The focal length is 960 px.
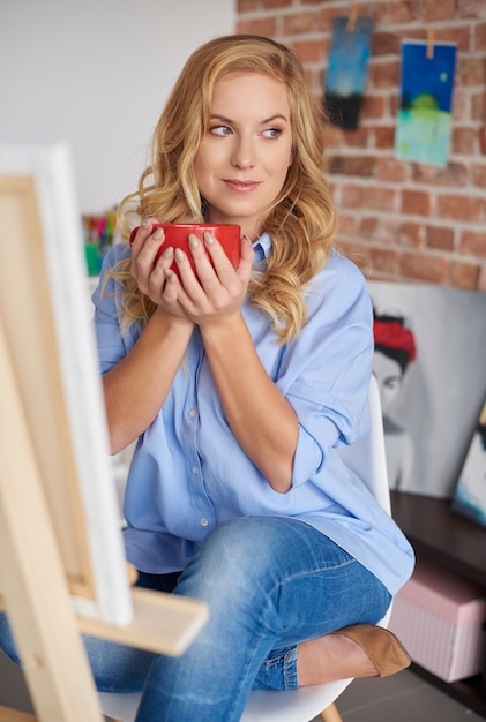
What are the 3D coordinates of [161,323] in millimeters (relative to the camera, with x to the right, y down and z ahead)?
(-110, -50, 1295)

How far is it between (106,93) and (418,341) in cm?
124

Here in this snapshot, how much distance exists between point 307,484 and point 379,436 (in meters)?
0.16

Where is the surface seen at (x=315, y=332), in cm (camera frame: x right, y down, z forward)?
(10, -4, 137)

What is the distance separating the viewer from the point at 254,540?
113 centimetres

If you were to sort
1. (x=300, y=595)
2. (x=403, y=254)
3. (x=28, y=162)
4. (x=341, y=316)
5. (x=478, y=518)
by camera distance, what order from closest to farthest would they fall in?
1. (x=28, y=162)
2. (x=300, y=595)
3. (x=341, y=316)
4. (x=478, y=518)
5. (x=403, y=254)

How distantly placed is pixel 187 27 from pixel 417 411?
1498mm

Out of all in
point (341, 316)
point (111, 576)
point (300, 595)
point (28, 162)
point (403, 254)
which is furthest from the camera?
point (403, 254)

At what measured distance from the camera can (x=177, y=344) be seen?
1.29 metres

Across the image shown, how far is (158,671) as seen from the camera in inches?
40.4

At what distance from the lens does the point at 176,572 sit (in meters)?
1.40

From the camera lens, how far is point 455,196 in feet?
7.75

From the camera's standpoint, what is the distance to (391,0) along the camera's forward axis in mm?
2477

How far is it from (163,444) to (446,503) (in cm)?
109

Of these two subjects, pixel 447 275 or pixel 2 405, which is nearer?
pixel 2 405

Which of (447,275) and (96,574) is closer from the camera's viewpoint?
(96,574)

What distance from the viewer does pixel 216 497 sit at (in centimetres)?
136

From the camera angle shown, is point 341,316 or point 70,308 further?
point 341,316

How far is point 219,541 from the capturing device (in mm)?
1106

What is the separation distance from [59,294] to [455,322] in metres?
1.66

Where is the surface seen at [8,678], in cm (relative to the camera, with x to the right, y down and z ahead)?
(-51, 70, 211)

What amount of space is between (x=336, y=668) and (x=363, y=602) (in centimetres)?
9

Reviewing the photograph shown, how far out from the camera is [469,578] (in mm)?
2020
